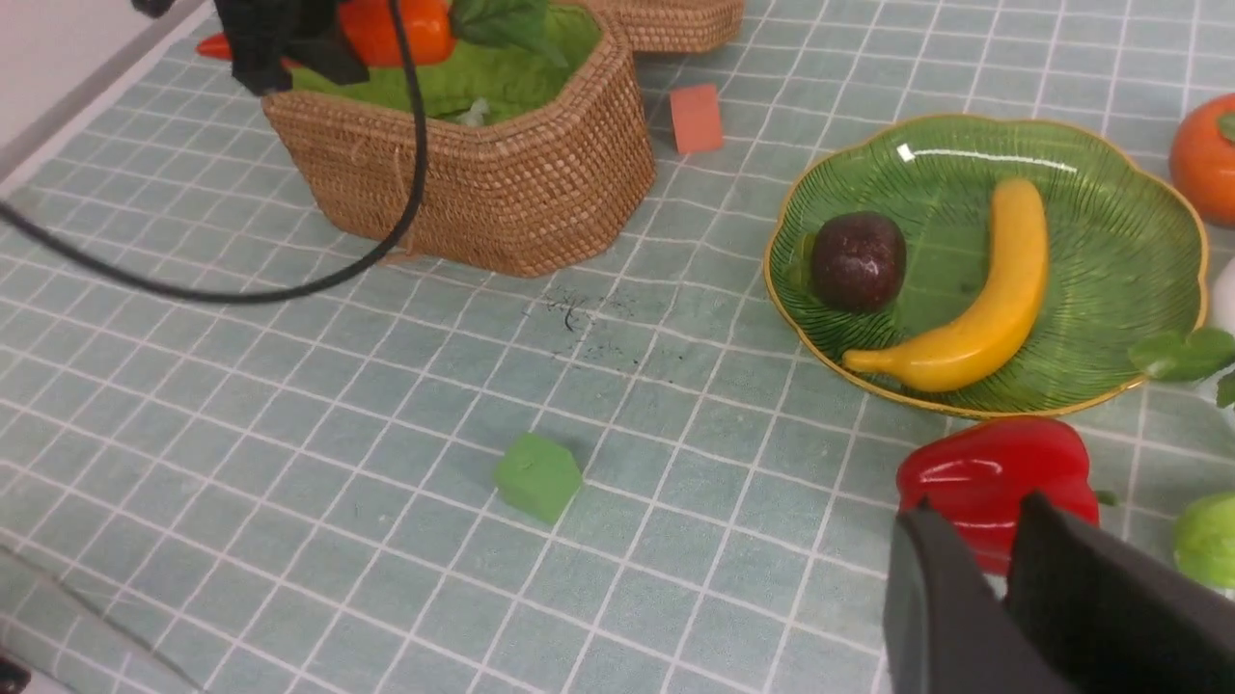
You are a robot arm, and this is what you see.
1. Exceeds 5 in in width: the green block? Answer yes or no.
No
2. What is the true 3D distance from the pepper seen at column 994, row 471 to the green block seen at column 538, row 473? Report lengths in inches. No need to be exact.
9
